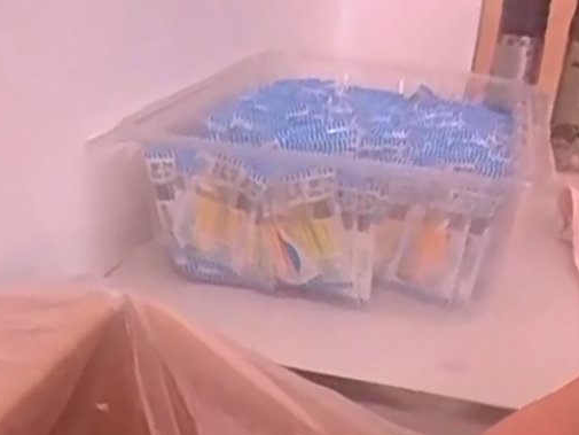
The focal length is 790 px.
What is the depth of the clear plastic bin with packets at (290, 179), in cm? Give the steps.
Edges: (87, 146), (518, 196)
Physical size ≈ 44.3 cm
Size in pixels = √((518 - 87)² + (196 - 146)²) = 434 px
Depth = focal length · physical size / size in pixels = 790 · 44.3 / 434 = 80.6 cm
